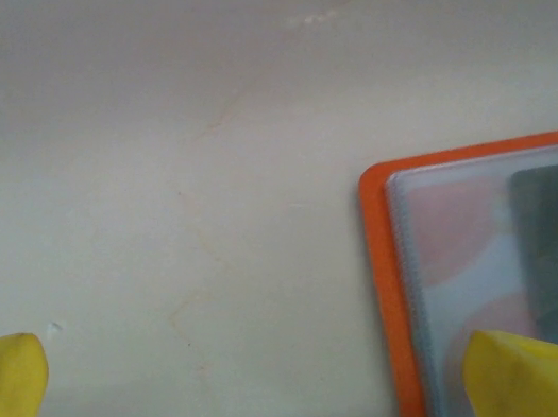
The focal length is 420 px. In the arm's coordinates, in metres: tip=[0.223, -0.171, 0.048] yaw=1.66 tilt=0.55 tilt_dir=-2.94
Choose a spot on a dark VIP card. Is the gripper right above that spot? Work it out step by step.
Dark VIP card: at (546, 194)
Where the gripper would land: (261, 322)
Gap right in the image ≈ 0.085 m
Gap up in the image ≈ 0.038 m
Image right, in the arm's axes = (cos(yaw), sin(yaw)) = (cos(1.66), sin(1.66)) = (-0.089, 0.996)
Image up, in the arm's axes = (-sin(yaw), cos(yaw)) = (-0.996, -0.089)
Move = gap right * image right + gap up * image up = 0.085 * (-0.089, 0.996) + 0.038 * (-0.996, -0.089) = (-0.045, 0.081) m
New position = tip + move = (0.223, -0.171) + (-0.045, 0.081) = (0.178, -0.090) m
Distance to move = sqrt((-0.045)^2 + 0.081^2) = 0.093 m
Lined up (within 0.02 m)? 0.093 >= 0.02, so no
